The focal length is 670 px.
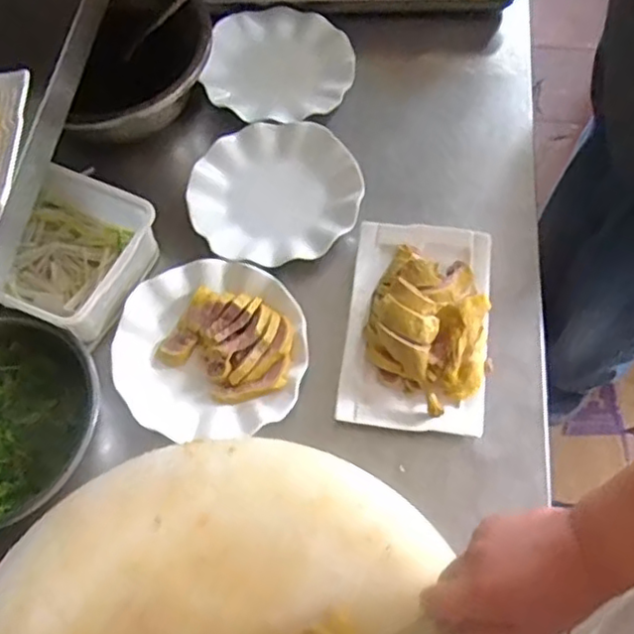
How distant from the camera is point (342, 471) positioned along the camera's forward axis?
61.7cm

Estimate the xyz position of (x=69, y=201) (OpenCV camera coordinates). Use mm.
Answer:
(-295, -138, 799)

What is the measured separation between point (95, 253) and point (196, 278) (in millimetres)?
131

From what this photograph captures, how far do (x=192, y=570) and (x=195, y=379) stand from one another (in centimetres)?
20.8

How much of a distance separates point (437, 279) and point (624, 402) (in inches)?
34.45

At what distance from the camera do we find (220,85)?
90.0cm

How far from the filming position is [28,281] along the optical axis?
2.545 ft

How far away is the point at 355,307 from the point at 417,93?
14.10 inches

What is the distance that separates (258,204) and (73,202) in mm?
219

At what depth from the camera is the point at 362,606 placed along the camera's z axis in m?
0.561

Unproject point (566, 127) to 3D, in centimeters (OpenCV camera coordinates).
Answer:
(67.5, -51.3, 181.7)

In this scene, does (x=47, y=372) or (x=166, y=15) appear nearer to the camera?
(x=47, y=372)

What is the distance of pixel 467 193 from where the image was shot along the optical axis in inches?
32.70

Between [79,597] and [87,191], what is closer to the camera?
[79,597]

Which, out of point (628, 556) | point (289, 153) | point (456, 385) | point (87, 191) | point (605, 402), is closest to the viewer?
point (628, 556)

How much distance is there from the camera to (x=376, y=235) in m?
0.791

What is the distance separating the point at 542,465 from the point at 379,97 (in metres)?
0.522

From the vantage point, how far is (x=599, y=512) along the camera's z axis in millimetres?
444

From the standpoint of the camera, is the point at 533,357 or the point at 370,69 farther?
the point at 370,69

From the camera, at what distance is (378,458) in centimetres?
68.6

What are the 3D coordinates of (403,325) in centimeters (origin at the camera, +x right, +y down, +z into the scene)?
(8.9, 0.9, 68.9)

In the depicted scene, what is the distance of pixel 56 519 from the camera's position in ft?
1.985

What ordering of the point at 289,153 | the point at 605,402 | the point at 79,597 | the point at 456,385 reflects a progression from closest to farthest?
the point at 79,597
the point at 456,385
the point at 289,153
the point at 605,402
